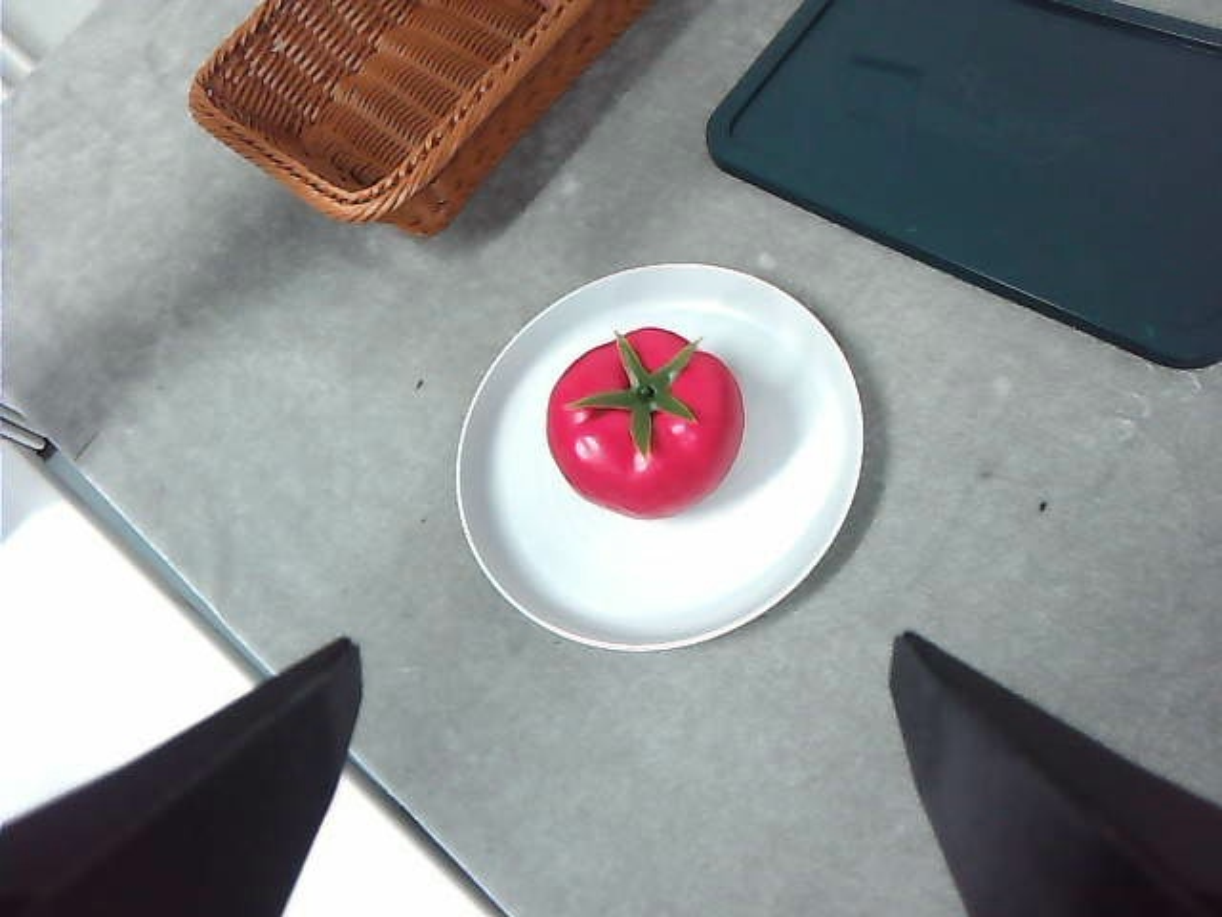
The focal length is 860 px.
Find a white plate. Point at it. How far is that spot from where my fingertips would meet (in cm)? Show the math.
Where the fingertips would meet: pixel (633, 662), depth ≈ 12.3 cm
White plate: pixel (613, 581), depth ≈ 37.7 cm
Forward = object depth - fingertip depth = 37.7 - 12.3 = 25.4 cm
Right of the fingertips ≈ -0.6 cm
Down from the fingertips ≈ 2.6 cm
Total distance = √(forward² + right² + down²) = √(25.4² + (-0.6)² + 2.6²) = 25.5 cm
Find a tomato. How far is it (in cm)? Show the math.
Pixel: (646, 409)
Opposite edges: (579, 491), (714, 356)
Size in pixels = √((714 - 579)² + (491 - 356)²) = 191 px
True size ≈ 7.7 cm
Distance from the camera = focal length × true size / size in pixels = 860 × 7.7 / 191 = 34.7 cm
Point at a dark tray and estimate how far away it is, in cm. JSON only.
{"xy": [1028, 144], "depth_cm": 40.2}
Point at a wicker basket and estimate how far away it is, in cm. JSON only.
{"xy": [379, 106], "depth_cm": 53.1}
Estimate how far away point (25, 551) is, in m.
0.483
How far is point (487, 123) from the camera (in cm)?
44.9
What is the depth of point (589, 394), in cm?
34.3
